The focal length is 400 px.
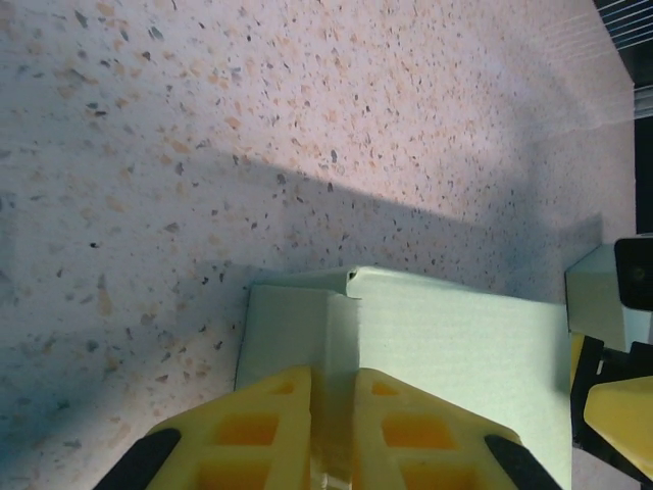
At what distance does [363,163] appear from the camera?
0.517ft

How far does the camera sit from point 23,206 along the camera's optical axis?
0.267ft

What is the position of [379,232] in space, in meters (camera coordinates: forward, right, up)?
(0.164, 0.022, 0.005)

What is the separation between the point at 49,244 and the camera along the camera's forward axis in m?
0.084

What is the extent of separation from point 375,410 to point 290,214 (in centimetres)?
7.6

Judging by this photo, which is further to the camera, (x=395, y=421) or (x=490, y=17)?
(x=490, y=17)

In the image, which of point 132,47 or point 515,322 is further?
point 515,322

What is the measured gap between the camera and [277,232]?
0.127 meters

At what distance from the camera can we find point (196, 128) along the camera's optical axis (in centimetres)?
10.9

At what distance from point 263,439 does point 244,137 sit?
8.4cm

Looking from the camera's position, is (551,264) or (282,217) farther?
(551,264)

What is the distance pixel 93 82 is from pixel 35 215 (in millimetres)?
33

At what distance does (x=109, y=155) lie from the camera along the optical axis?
93 mm

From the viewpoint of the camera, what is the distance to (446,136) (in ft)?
0.671

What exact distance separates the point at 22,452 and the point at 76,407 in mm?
11

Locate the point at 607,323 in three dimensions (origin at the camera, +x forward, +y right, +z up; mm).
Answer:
(325, 233, -65)

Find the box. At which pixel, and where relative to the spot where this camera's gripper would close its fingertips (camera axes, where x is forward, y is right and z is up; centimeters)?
(459, 348), offset (3.1, 4.1, 0.2)

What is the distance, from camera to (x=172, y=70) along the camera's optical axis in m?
0.104
